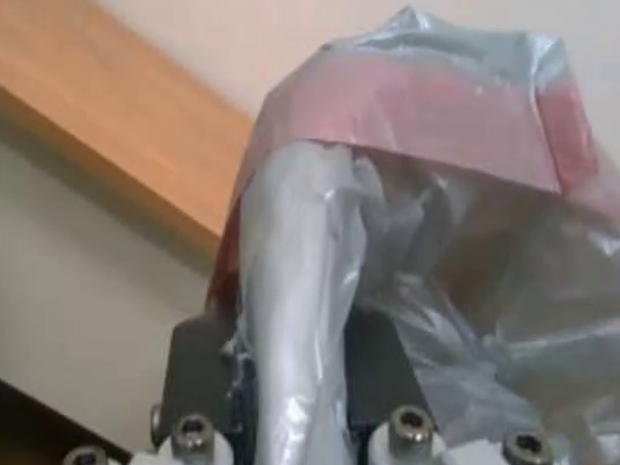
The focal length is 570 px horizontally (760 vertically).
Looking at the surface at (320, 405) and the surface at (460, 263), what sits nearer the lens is the surface at (320, 405).
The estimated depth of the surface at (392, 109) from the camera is 13.4 cm.
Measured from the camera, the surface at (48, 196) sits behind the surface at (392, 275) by 20.7 cm.
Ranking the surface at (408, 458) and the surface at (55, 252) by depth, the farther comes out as the surface at (55, 252).
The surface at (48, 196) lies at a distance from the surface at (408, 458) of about 33.6 cm.
